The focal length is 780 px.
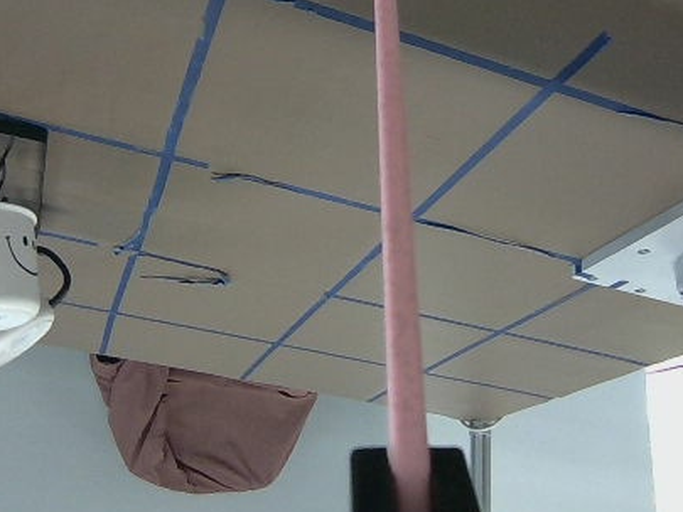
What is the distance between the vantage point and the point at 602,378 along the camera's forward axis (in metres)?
1.090

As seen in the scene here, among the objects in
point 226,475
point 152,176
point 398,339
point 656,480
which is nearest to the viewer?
point 398,339

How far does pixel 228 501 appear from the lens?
1377mm

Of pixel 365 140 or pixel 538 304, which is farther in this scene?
pixel 538 304

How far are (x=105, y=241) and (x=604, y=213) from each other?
0.487 metres

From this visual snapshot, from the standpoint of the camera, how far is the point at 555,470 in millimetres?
1543

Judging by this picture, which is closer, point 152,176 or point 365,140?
point 365,140

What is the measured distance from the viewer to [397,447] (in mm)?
146

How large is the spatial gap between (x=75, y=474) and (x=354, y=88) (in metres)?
1.009

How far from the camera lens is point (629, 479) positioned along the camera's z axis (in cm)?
160.5

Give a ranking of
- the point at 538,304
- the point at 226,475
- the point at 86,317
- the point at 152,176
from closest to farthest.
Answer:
the point at 152,176 → the point at 538,304 → the point at 86,317 → the point at 226,475

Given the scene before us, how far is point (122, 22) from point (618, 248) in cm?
47.8

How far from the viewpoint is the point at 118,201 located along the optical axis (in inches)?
28.30

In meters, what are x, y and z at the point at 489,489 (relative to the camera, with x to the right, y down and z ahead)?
(0.274, 0.430, 1.464)

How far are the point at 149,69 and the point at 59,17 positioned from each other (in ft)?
0.223

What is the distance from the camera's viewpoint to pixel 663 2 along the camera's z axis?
0.443m

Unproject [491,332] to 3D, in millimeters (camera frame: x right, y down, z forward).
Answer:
(185, 94, 963)

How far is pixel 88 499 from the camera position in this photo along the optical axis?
51.43 inches

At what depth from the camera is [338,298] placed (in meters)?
0.898

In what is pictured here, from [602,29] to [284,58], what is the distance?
20.4 centimetres

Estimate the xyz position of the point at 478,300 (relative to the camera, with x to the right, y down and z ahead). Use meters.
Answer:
(0.153, 0.050, 0.875)

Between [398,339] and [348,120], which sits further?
[348,120]

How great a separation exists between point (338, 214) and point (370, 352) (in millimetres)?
403
